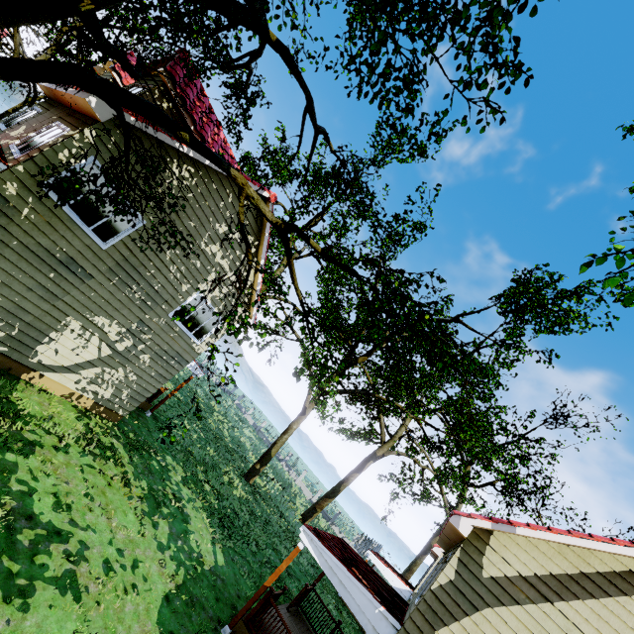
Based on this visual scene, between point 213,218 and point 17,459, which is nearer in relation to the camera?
point 17,459

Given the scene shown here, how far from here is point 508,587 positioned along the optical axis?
738cm

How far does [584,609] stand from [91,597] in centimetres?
1015

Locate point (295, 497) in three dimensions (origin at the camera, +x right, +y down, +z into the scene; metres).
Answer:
(-2.09, 17.78, 31.17)

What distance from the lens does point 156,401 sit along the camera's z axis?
715 inches

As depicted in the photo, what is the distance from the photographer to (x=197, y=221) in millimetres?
10320

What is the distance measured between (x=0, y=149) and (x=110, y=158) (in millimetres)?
5565

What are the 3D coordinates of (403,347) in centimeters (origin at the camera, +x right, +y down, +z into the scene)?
(166, 58, 605)

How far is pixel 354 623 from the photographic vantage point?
1808 cm

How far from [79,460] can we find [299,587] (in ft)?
41.1

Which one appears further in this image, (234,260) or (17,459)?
(234,260)

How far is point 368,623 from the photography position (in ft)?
25.1

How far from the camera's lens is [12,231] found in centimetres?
752

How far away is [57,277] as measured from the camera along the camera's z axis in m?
8.57

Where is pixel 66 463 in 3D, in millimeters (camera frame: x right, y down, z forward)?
(-6405, 3742, 8117)

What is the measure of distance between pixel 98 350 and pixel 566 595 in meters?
14.0

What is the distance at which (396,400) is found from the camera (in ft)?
70.2

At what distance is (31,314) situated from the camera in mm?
8578

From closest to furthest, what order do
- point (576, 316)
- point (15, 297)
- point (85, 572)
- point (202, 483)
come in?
point (85, 572)
point (15, 297)
point (202, 483)
point (576, 316)

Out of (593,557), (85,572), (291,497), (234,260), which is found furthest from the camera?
(291,497)

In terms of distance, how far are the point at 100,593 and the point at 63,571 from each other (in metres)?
0.84

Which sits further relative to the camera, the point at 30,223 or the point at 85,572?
the point at 30,223

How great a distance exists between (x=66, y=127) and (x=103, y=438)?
9.20 metres
